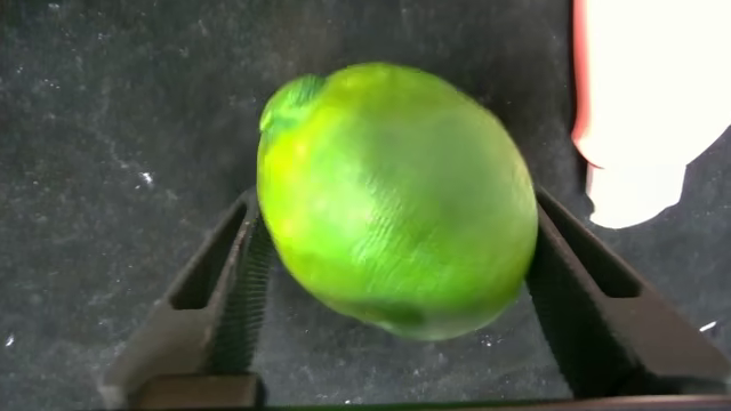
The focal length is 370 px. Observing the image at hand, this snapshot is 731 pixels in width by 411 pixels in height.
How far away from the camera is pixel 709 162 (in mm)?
154

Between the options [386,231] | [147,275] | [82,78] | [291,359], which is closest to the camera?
[386,231]

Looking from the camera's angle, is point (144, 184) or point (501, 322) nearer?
point (144, 184)

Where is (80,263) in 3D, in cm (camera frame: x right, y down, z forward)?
(-9.0, 1.9, 11.8)

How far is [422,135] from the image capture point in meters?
0.07

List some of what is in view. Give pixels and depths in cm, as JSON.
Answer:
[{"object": "pink squeeze bottle", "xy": [645, 93], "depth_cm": 11.0}, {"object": "green lemon-shaped fruit", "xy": [399, 200], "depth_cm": 6.9}]

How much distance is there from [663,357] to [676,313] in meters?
0.01

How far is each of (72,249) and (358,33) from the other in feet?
0.37

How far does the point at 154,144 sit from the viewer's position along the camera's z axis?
0.364ft

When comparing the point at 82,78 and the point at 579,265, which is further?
the point at 82,78

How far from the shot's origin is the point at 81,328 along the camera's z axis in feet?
0.41

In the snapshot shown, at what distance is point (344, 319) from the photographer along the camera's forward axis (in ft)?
0.48

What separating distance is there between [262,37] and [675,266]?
0.20m

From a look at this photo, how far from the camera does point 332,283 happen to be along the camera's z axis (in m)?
0.08

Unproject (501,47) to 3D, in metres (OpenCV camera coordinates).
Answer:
(0.048, -0.052, 0.122)

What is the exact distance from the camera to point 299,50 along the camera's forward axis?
110 millimetres

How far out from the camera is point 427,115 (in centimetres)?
7.3

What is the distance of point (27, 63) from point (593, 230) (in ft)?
0.66
